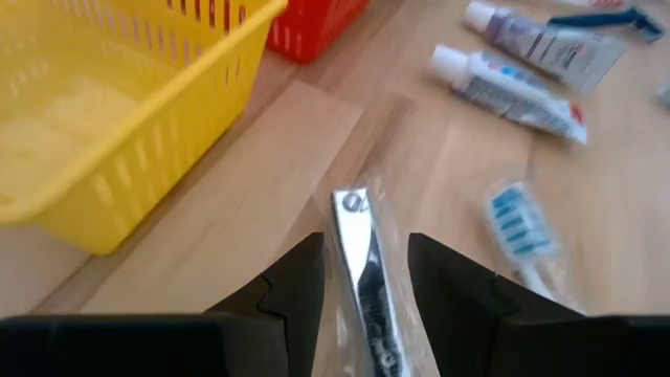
The tool-frame vertical offset from the gripper line to the silvery clipper near 367,298 comes out to 0.023 metres down.
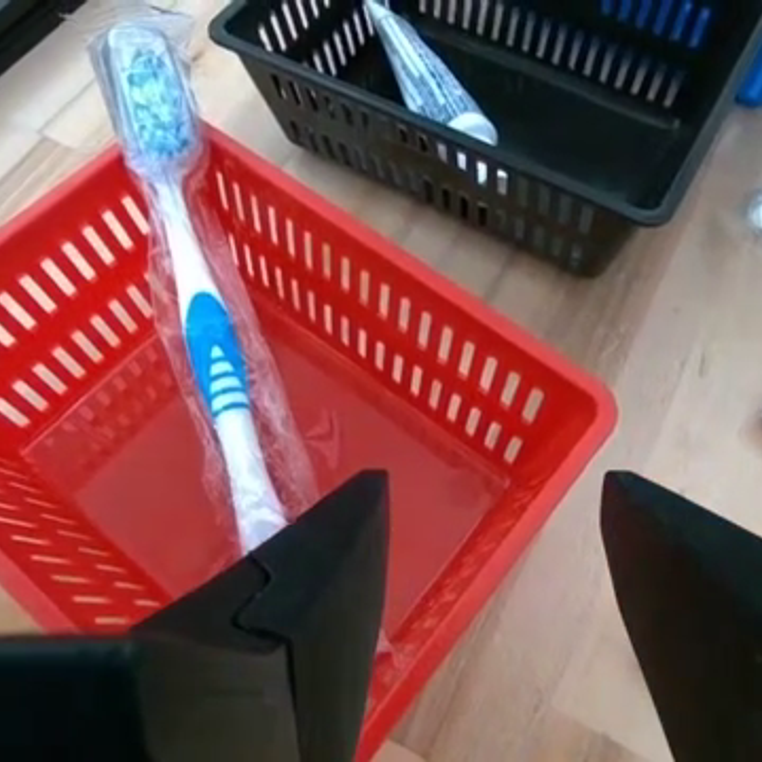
The tool-frame vertical offset from the gripper line to the wrapped blue-and-white toothbrush near 212,363 comes out to 0.002 metres up.
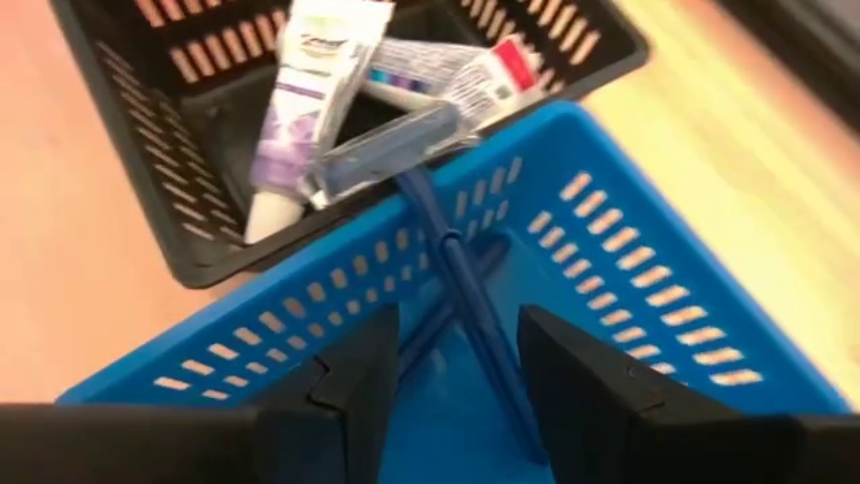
The tool-frame vertical offset from the gripper line to the blue bin near 647,269 comes out to 0.002 metres up.
